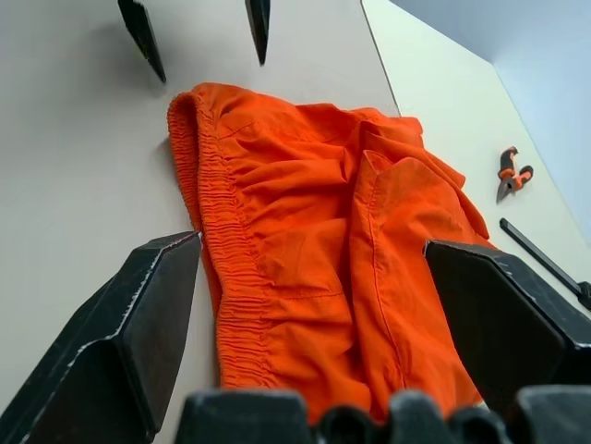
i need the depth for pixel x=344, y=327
about 22.4 centimeters

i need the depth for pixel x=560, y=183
about 62.1 centimeters

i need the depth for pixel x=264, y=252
about 22.4 centimeters

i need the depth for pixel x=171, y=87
about 27.8 centimeters

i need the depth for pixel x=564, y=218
about 58.0 centimeters

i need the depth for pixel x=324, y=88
about 38.8 centimeters

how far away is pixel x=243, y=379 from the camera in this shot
about 18.3 centimeters

